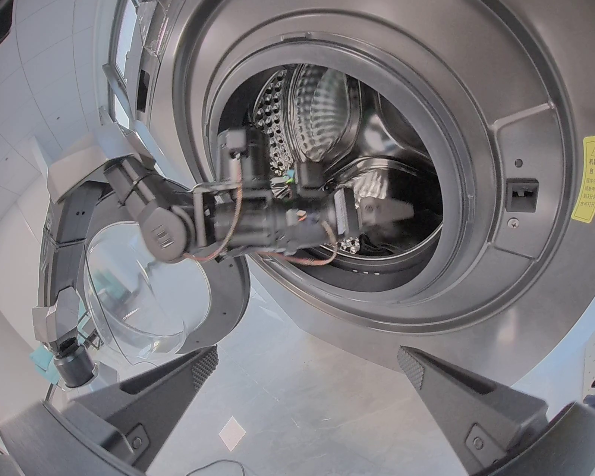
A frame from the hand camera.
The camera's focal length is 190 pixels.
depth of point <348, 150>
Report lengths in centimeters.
43.0 cm

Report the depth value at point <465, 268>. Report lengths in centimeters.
13.1 cm

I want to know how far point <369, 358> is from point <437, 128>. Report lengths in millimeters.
525 mm

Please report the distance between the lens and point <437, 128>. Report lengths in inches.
3.5 in

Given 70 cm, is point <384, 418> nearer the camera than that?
Yes

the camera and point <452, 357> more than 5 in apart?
Yes

